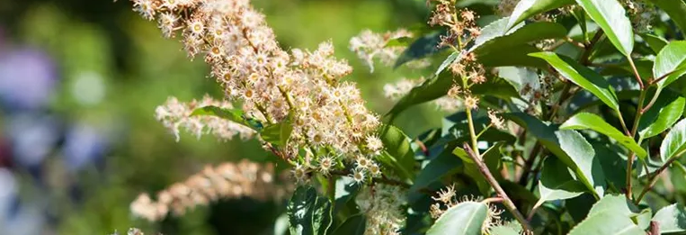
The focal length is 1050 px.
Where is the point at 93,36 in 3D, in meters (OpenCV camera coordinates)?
(-1.34, -0.44, 5.67)

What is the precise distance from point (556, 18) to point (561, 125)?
0.15 m

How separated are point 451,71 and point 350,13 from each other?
11.0 ft

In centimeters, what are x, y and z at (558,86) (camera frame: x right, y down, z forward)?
(16, -2, 77)

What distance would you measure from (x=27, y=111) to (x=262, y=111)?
4.54 metres

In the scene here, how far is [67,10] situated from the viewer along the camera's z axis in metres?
6.29

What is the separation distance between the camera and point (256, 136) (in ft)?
2.64

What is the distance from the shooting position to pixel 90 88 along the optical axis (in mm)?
4992

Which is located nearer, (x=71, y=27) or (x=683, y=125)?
(x=683, y=125)

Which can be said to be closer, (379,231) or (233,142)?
(379,231)

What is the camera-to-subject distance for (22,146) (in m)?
4.03

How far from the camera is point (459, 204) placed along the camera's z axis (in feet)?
2.14

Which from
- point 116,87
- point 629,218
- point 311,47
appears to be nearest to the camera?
point 629,218

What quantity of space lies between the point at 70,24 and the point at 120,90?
106 centimetres

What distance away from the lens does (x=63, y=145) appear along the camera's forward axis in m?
3.51

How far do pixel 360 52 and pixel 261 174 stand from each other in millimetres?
167

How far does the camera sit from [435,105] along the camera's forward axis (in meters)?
0.89

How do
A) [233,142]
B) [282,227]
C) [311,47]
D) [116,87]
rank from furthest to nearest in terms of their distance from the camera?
[116,87] > [311,47] > [233,142] > [282,227]

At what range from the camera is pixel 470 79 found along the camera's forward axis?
73 cm

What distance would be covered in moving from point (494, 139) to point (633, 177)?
119mm

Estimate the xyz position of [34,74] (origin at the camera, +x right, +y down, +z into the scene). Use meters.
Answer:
(-1.49, -0.21, 5.09)

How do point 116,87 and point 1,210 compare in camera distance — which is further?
point 116,87

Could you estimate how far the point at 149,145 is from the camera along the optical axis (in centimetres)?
331
